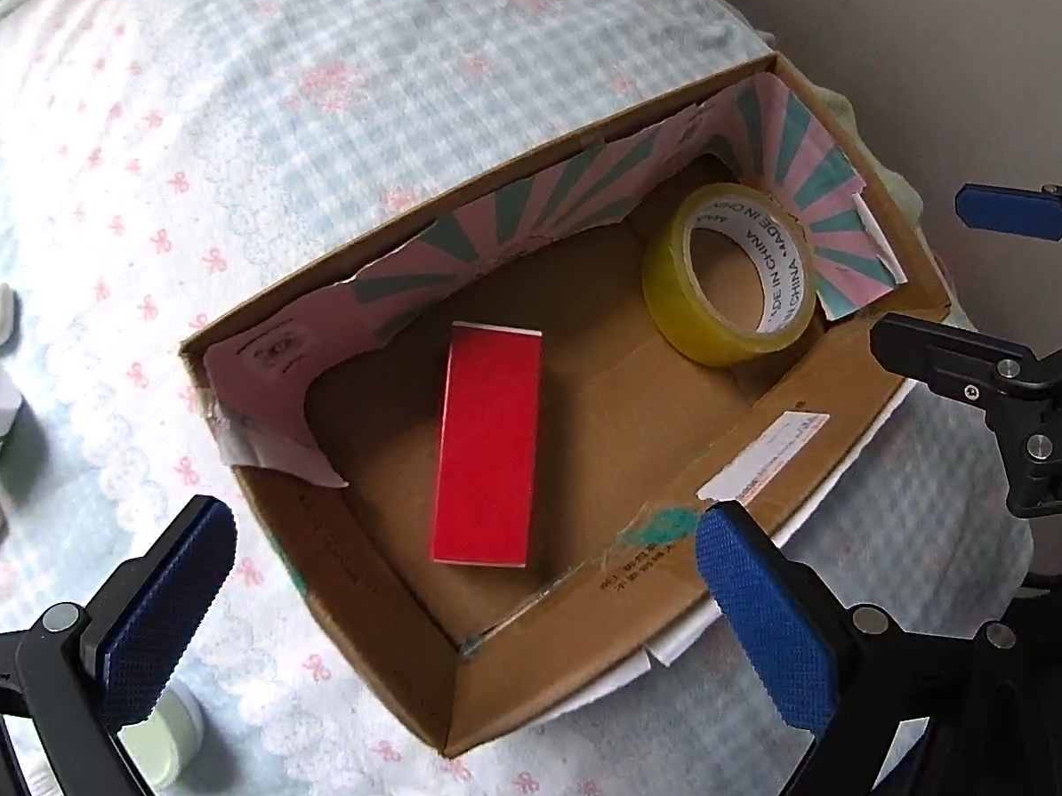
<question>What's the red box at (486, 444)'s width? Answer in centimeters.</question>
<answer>My estimate is 4.2 centimeters.</answer>
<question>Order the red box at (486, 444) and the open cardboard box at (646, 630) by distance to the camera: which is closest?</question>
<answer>The open cardboard box sits closer.</answer>
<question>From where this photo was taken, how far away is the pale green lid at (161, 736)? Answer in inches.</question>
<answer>Depth: 7.3 inches.</answer>
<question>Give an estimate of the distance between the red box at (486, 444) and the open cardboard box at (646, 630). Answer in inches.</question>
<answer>That's roughly 4.0 inches.</answer>
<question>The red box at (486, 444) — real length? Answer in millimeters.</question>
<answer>Around 103 millimeters, longest side.</answer>
